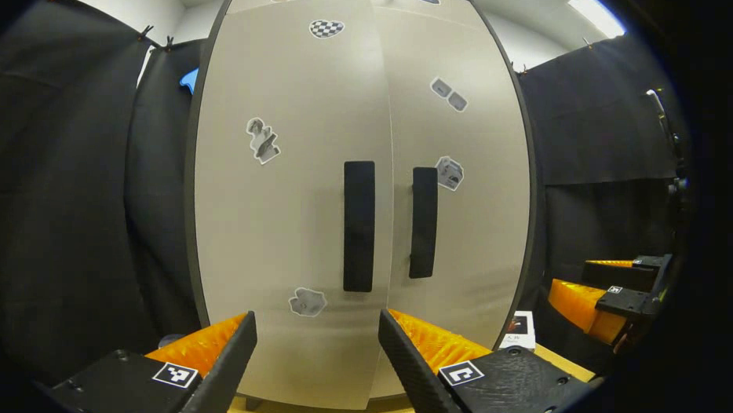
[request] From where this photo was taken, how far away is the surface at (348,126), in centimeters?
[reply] Approx. 20.4 centimeters
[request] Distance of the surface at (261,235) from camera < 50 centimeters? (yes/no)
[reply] Yes
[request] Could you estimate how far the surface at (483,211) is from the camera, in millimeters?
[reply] Approx. 228 millimeters
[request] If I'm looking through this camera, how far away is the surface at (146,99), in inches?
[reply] Approx. 21.7 inches
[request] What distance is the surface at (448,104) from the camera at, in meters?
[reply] Approx. 0.215 meters
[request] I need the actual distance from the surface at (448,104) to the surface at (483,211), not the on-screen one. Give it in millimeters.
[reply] Approx. 120 millimeters
